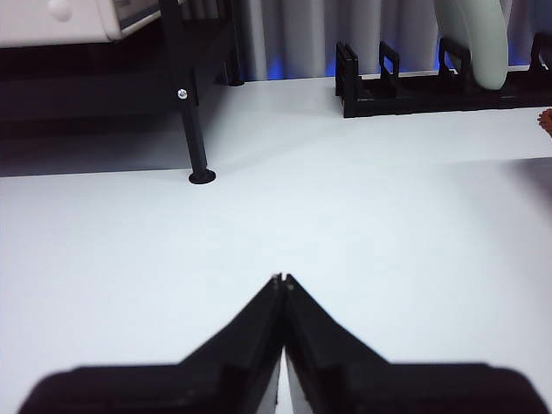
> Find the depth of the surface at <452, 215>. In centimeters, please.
approximately 34 cm
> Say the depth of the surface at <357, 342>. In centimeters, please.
approximately 9 cm
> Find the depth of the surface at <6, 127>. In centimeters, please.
approximately 61 cm
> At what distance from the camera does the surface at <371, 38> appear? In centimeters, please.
approximately 72 cm
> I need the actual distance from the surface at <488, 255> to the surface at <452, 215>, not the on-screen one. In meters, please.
approximately 0.05 m
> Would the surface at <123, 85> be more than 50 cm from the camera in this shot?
no
